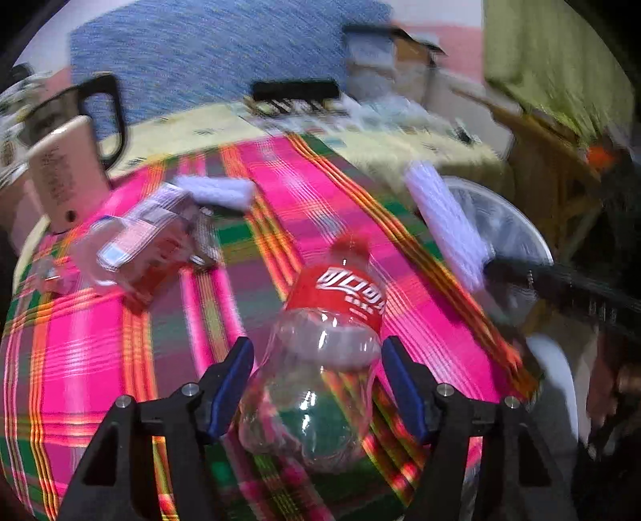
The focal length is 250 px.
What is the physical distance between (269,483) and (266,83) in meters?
1.287

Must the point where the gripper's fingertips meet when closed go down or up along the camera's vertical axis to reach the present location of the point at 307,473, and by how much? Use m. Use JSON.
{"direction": "down", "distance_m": 0.076}

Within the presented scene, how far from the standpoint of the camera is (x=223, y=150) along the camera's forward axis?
376 mm

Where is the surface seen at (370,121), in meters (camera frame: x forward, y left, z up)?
(0.933, -0.240, 0.693)

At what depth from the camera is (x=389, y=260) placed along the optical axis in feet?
0.742

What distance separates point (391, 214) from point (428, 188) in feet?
0.348

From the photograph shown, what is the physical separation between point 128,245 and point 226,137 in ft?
2.312

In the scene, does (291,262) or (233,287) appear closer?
(233,287)

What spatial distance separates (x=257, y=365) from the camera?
0.498 feet

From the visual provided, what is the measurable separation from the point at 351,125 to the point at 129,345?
3.263 ft

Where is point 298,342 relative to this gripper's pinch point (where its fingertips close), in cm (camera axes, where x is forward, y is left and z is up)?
(-2.5, 0.8, 0.6)

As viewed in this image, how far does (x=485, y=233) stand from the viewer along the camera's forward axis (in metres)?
0.396

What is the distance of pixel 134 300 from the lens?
6.19 inches

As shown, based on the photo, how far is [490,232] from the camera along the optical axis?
1.270 feet

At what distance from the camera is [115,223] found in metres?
0.156

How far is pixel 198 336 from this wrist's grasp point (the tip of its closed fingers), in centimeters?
9.1

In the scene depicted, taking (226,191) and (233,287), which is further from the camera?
(226,191)

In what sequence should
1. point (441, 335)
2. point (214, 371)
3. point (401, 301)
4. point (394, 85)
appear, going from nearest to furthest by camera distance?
point (214, 371)
point (441, 335)
point (401, 301)
point (394, 85)

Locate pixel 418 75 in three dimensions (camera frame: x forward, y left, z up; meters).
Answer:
(0.933, -0.559, 1.107)

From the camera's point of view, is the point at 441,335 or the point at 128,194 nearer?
the point at 441,335

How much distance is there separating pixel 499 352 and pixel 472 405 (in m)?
0.147

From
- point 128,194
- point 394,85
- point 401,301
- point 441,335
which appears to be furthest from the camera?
point 394,85

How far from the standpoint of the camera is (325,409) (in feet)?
0.286

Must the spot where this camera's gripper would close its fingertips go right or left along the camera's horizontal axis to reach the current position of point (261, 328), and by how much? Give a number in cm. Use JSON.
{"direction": "left", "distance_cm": 4.0}

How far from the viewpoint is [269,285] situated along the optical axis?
0.197 metres

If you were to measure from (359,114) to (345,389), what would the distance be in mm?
1164

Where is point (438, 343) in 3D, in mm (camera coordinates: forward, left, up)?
(169, -93, -52)
